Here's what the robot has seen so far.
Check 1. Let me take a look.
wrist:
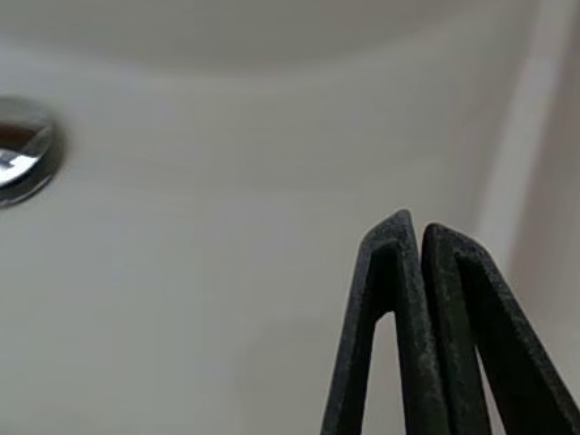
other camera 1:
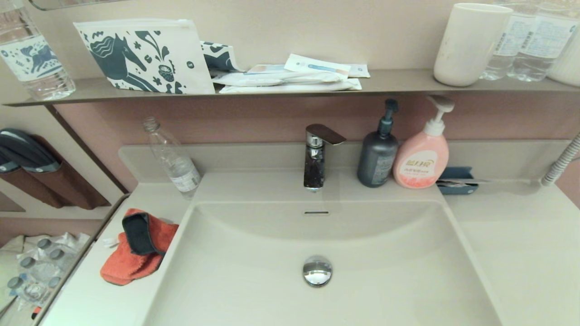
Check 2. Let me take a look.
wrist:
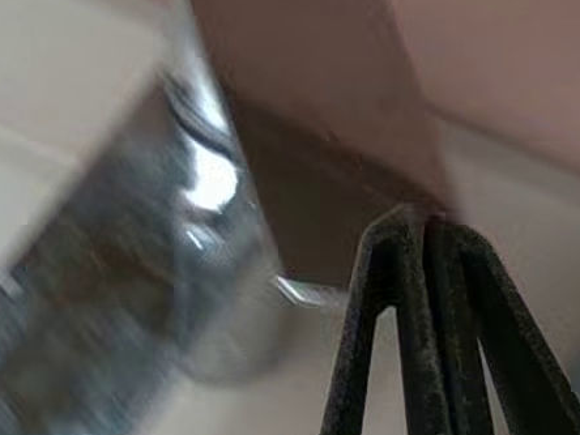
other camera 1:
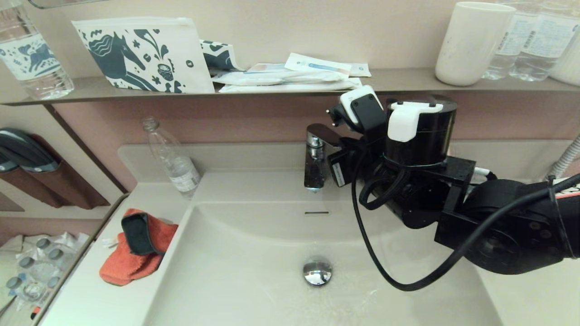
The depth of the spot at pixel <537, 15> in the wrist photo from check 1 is 13.8in.
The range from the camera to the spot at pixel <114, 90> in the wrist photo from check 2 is 12.0in.
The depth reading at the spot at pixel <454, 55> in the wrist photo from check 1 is 16.4in.
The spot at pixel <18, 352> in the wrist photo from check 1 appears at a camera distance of 17.1in.
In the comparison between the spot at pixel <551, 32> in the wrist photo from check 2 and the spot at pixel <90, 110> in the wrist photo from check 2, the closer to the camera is the spot at pixel <551, 32> in the wrist photo from check 2.
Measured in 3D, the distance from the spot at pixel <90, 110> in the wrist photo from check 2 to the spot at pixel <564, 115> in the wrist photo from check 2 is 6.5in.
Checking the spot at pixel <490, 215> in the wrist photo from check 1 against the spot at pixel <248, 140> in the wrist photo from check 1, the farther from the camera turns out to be the spot at pixel <248, 140> in the wrist photo from check 1.
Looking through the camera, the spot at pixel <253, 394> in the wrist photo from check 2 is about 10.3in away.
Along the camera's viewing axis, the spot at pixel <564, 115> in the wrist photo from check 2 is 10.2in out.
